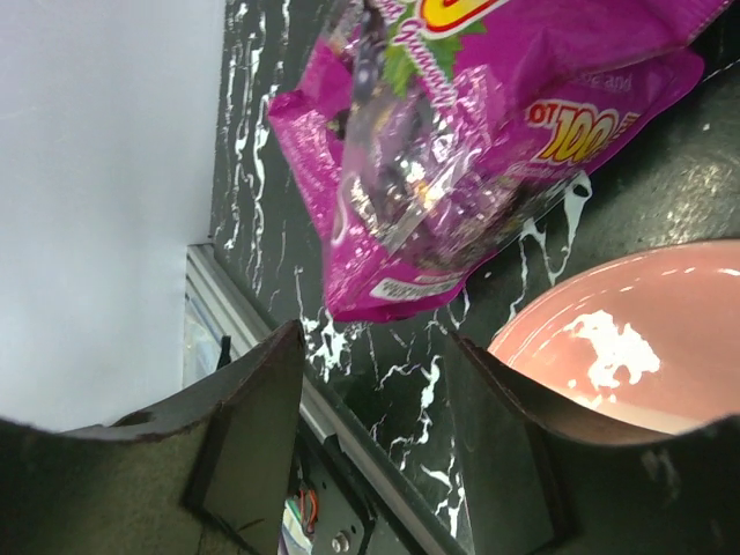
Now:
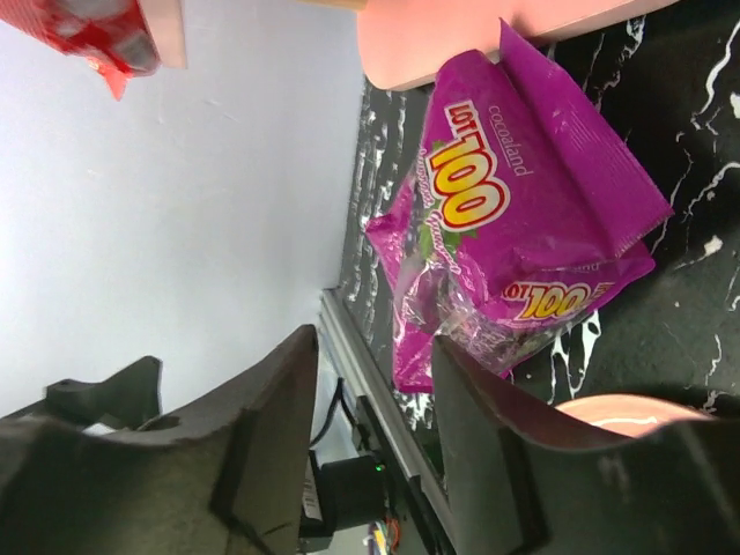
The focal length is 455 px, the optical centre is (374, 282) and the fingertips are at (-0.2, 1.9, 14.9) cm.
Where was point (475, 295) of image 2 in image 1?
[483, 125]
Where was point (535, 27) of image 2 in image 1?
out of view
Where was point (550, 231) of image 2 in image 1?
[599, 4]
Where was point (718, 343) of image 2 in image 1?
out of view
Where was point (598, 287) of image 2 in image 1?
[625, 119]
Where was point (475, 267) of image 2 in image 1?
[487, 77]
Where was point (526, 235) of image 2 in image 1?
[564, 12]
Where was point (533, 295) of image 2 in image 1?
[562, 120]
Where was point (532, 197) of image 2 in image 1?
out of view
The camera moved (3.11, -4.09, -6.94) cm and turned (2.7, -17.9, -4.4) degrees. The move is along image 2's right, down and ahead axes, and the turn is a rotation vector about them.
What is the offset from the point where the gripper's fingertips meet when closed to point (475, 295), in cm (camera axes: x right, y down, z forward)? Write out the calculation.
Match in image 1: (483, 125)
Lens distortion: small
With the camera's turn undone = (483, 125) rotated by (-2.7, 17.9, 4.4) degrees = (661, 144)
Shift in x = 661 - 475 = 186 px
Pixels from centre = 661 - 374 = 287 px
Depth = (focal length · move right - pixels from centre · move ahead) / shift = (455 · 3.11 - 287 · (-6.94)) / 186 = (1415.05 - (-1991.78)) / 186 = 3406.83 / 186 = 18.3 cm
Right of the camera = (x - centre x) · depth / focal length = (475 - 374) · 18.3 / 455 = 4.1 cm
Down from the camera = (y - centre y) · depth / focal length = (295 - 282) · 18.3 / 455 = 0.5 cm
From the fingertips = (right, down, depth) - fingertips = (4.1, 0.5, 18.3) - (-0.2, 1.9, 14.9) = (4.3, -1.4, 3.4) cm
If I closed now, would that point be between the fingertips? no
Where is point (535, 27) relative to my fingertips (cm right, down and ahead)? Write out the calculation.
Match in image 1: out of view, so can't triangulate
Estimated depth ≈ 20.4 cm
Right of the camera ≈ 7.3 cm
Down from the camera ≈ -11.6 cm
From the fingertips = (right, down, depth) - fingertips = (7.3, -11.6, 20.4) - (-0.2, 1.9, 14.9) = (7.5, -13.5, 5.5) cm
If I closed now, would that point be between the fingertips? no
